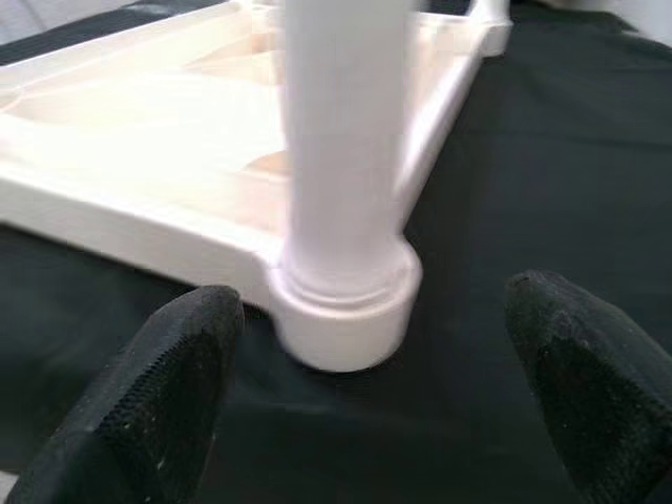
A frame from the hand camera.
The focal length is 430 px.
the point at x=533, y=222 range from camera: 26.2 cm
lens-to-point at x=383, y=369 distance: 17.0 cm
the point at x=105, y=285 minus the point at x=140, y=342 depth: 13.6 cm
closer to camera (the point at x=652, y=356 vs the point at x=403, y=285): the point at x=652, y=356
camera range to the point at x=343, y=369: 16.0 cm
3D dist the point at x=533, y=222 to the point at x=383, y=369: 15.2 cm
